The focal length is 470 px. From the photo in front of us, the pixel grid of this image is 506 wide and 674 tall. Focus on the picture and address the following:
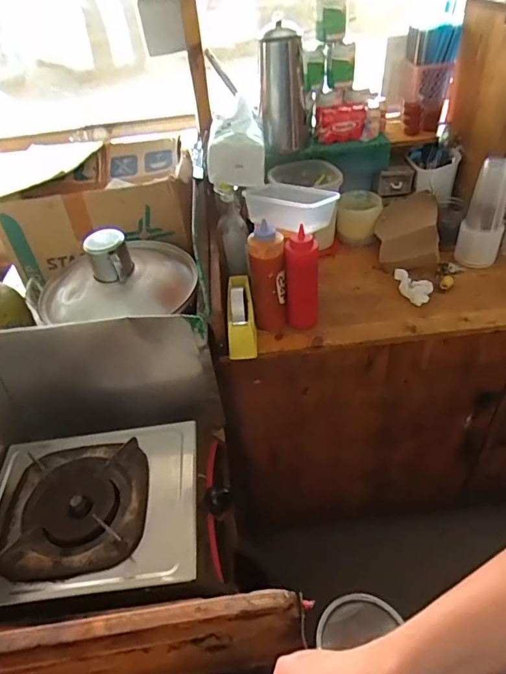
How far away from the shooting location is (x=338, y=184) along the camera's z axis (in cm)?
116.7

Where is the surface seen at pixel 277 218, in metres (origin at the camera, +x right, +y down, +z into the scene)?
(0.050, -0.235, 0.936)

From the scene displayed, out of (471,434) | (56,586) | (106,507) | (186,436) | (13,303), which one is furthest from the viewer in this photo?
(471,434)

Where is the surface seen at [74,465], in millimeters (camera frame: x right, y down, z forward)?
(-301, 217, 795)

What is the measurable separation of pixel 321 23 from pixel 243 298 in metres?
0.744

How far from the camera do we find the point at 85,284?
926 millimetres

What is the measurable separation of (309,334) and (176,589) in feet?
1.754

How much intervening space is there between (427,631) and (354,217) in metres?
1.001

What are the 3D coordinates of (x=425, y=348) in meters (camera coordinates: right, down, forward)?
(0.357, 0.023, 0.972)

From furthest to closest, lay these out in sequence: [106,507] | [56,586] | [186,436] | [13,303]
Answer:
1. [13,303]
2. [186,436]
3. [106,507]
4. [56,586]

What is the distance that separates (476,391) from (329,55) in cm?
88.1

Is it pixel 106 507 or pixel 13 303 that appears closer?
pixel 106 507

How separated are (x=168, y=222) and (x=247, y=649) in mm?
849

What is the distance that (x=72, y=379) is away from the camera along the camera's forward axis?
87.0 centimetres

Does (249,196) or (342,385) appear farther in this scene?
(342,385)

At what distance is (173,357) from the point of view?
2.749ft

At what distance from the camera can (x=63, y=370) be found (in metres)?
0.854

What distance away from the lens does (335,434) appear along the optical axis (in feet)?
3.705

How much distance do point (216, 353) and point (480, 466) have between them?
2.686ft

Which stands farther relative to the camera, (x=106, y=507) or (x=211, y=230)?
(x=211, y=230)

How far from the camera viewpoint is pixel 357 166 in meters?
1.213

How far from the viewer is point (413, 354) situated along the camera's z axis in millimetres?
984

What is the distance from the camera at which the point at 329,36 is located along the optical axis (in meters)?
1.147
